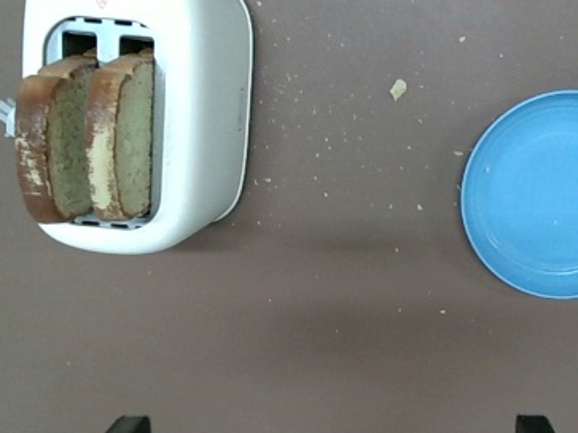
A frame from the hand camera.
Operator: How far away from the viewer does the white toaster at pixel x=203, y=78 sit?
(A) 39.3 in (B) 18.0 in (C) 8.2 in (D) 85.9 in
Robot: (B) 18.0 in
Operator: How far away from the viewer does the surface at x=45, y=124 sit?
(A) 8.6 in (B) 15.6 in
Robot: (B) 15.6 in
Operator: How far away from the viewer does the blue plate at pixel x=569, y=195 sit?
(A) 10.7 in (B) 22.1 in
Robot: (B) 22.1 in
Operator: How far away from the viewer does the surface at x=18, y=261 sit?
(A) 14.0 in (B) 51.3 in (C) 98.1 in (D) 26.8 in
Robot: (D) 26.8 in
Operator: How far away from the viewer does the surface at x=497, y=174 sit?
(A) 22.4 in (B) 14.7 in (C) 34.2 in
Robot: (A) 22.4 in
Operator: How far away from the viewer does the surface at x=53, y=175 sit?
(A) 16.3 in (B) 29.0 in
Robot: (A) 16.3 in
